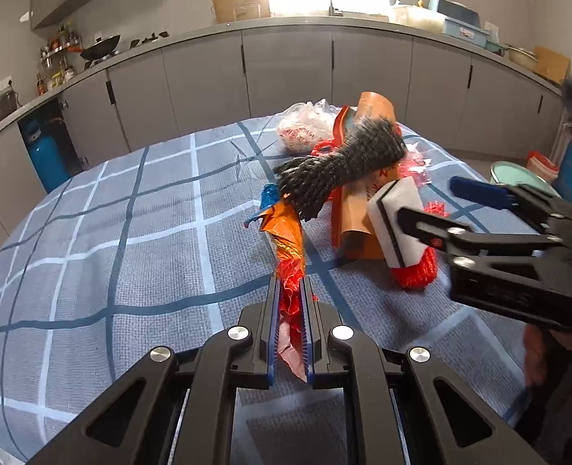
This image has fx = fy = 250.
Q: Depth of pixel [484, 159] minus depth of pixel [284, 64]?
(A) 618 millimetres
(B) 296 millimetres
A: B
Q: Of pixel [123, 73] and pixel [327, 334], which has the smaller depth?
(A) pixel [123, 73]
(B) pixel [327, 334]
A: B
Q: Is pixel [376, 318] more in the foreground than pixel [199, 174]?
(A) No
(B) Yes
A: B
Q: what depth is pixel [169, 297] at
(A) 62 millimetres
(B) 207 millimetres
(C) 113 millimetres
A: B
